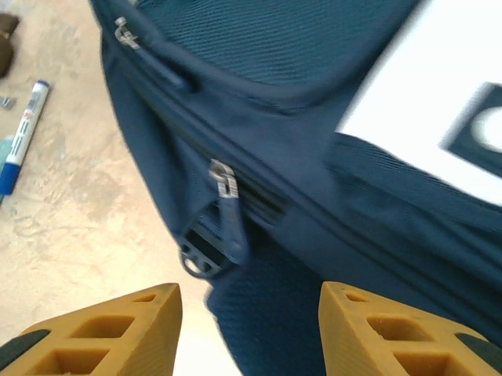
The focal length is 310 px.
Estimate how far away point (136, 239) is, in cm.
24.3
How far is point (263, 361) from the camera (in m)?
0.122
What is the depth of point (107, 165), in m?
0.285
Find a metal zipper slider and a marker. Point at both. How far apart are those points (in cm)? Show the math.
Metal zipper slider: pixel (236, 246), depth ≈ 13.5 cm
Marker: pixel (28, 121), depth ≈ 35.0 cm
Gap in the image plane ≈ 27.1 cm
Depth gap = 35.0 - 13.5 = 21.5 cm
Straight-line distance = sqrt(gap in the image plane^2 + depth gap^2) = sqrt(27.1^2 + 21.5^2) = 34.6 cm
